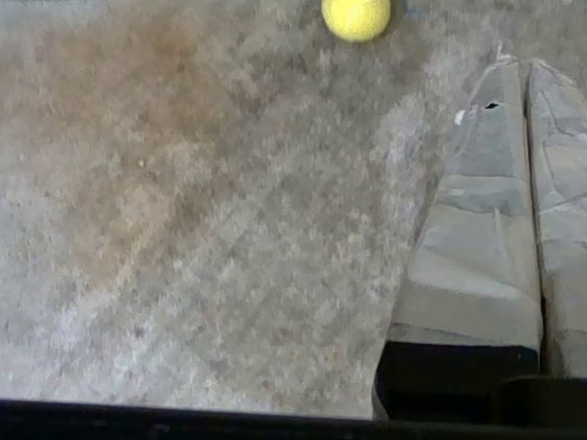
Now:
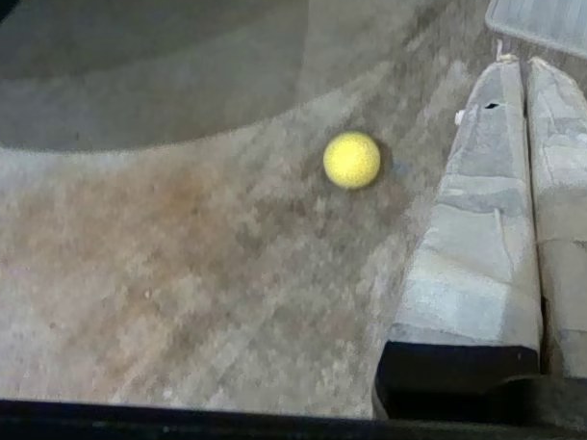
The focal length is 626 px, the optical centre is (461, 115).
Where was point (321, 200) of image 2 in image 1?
[325, 54]
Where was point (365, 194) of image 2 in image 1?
[375, 46]
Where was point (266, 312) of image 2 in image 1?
[271, 181]
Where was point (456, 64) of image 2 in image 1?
out of view
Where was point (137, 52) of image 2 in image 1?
out of view
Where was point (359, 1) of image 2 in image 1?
out of view
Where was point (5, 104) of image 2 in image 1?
out of view
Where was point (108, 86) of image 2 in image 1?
out of view
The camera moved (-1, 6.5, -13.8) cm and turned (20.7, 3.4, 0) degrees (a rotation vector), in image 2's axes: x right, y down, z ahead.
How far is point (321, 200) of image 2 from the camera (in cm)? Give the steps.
Same point in image 1: (325, 54)
Lens distortion: small
With the camera's turn undone = (325, 54) rotated by (-20.7, -3.4, 0) degrees = (280, 285)
Disparity in y = 285 - 200 = 85 px
Pixels from centre = 285 - 115 = 170 px
Depth = (focal length * move down - pixels from centre * move ahead) / disparity = (626 * 6.5 - 170 * (-13.8)) / 85 = (4069 - (-2346)) / 85 = 6415 / 85 = 75.5 cm
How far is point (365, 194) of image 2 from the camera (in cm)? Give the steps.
Same point in image 1: (375, 46)
Lens distortion: small
With the camera's turn undone = (375, 46) rotated by (-20.7, -3.4, 0) degrees = (334, 276)
Disparity in y = 276 - 194 = 82 px
Pixels from centre = 276 - 115 = 161 px
Depth = (focal length * move down - pixels from centre * move ahead) / disparity = (626 * 6.5 - 161 * (-13.8)) / 82 = (4069 - (-2221.8)) / 82 = 6290.8 / 82 = 76.7 cm
